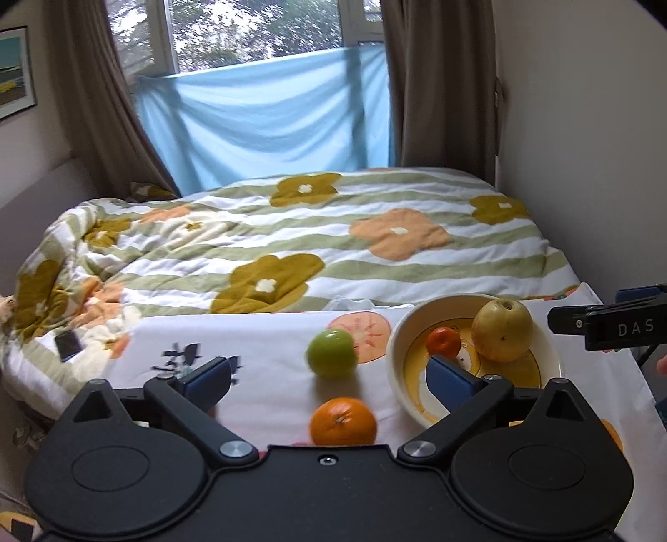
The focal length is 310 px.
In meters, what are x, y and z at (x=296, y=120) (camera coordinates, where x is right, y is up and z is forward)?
(-0.161, 0.846, 1.395)

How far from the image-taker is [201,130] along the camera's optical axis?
4.544 ft

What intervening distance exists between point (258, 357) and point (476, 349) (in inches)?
10.07

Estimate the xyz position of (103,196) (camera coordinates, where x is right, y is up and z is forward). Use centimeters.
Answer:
(-128.5, 53.2, 138.0)

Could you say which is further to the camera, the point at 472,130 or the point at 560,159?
the point at 472,130

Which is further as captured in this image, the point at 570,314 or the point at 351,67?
the point at 351,67

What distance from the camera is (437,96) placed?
1.144 metres

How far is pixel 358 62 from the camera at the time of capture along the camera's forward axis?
120.7 centimetres

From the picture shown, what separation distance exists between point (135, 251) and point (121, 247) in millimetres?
79

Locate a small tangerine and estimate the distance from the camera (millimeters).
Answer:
(442,342), 310 millimeters

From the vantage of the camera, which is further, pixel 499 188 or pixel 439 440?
pixel 499 188

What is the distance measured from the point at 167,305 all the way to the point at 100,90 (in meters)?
1.315

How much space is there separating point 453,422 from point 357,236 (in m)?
0.840

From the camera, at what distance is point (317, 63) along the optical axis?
121.1cm

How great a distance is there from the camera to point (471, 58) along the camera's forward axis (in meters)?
0.996

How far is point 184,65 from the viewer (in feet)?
3.812

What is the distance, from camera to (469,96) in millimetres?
1130

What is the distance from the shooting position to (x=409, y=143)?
1322mm
